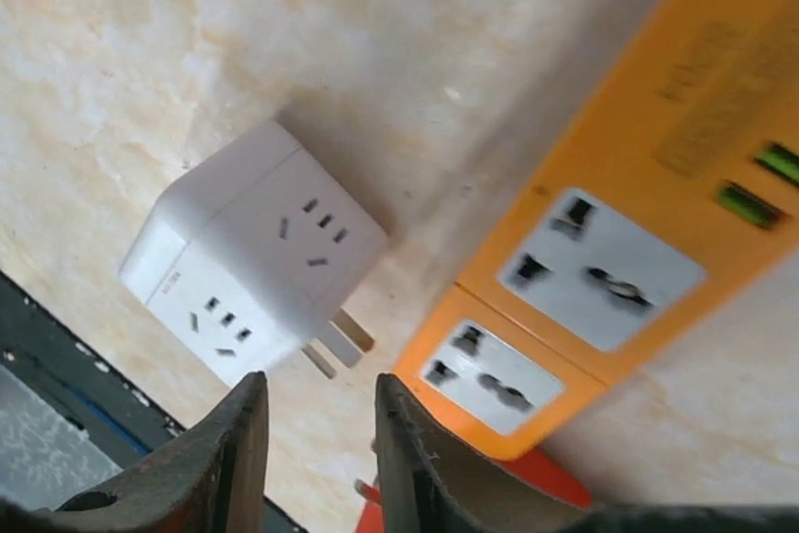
How far must I push the gripper forward so the fingertips line up with the orange strip at pixel (x=691, y=202)? 0.3 inches.
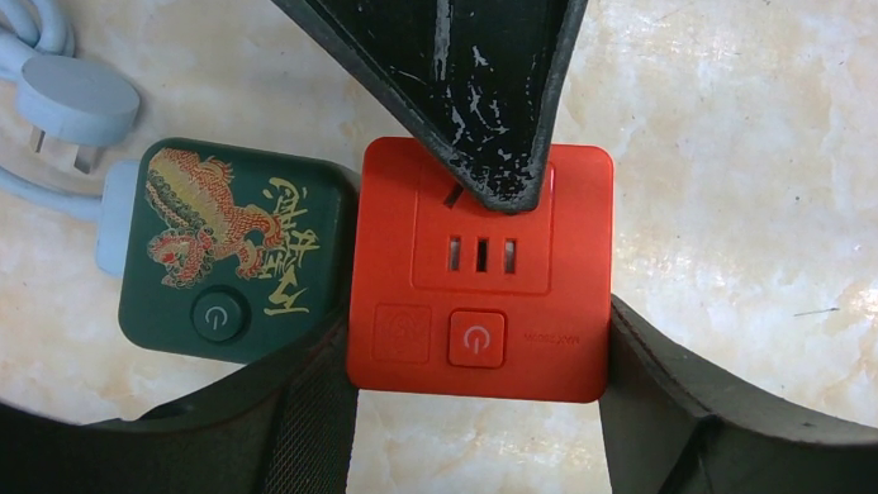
How far must I push the gripper forward so the fingertips line up with the dark green cube at pixel (x=228, y=252)? 0.3 inches.
